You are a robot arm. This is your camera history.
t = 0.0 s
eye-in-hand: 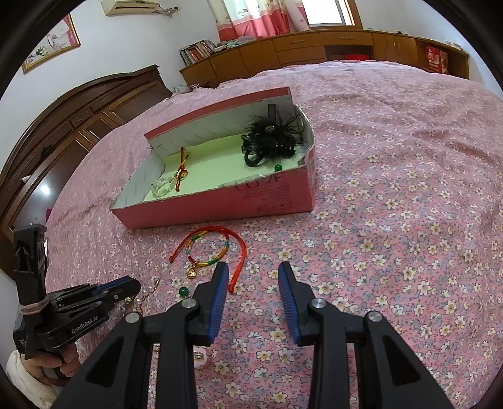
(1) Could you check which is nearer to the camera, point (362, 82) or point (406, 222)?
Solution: Point (406, 222) is closest.
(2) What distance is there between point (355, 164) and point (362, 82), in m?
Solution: Somewhere around 0.309 metres.
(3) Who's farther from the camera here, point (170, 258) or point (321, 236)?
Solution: That's point (170, 258).
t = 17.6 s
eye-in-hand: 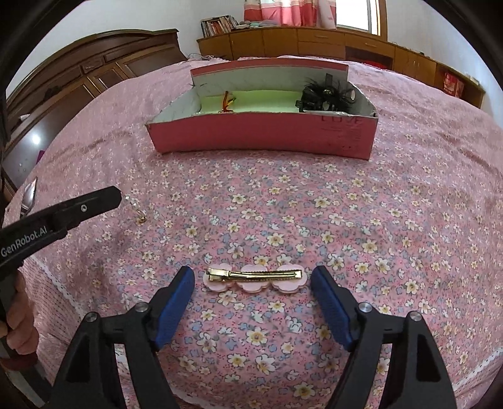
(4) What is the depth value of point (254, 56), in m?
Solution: I'd estimate 1.584 metres.
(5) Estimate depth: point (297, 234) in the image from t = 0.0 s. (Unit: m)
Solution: 0.167 metres from the camera.
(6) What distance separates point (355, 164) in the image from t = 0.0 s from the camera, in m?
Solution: It's roughly 0.188 metres from the lens.
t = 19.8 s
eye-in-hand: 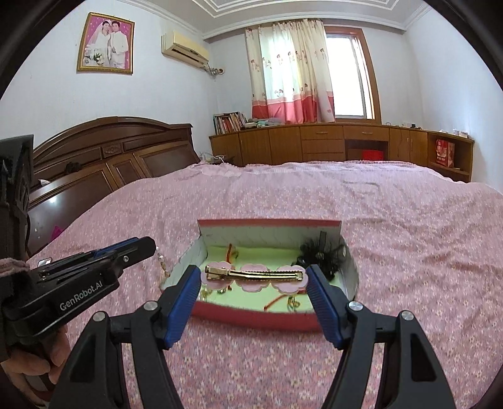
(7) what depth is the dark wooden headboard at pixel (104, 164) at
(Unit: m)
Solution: Depth: 0.899 metres.
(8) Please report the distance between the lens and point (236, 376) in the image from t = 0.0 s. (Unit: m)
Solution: Around 0.100 metres.
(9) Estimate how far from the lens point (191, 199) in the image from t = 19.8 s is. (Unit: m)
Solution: That's 0.697 metres.
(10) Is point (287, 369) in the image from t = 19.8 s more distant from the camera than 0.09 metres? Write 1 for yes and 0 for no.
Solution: 1
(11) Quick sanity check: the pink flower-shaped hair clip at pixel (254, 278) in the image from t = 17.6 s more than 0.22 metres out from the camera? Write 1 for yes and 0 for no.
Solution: 0
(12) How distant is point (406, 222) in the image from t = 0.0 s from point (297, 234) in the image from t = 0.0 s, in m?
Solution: It comes to 0.100 metres.
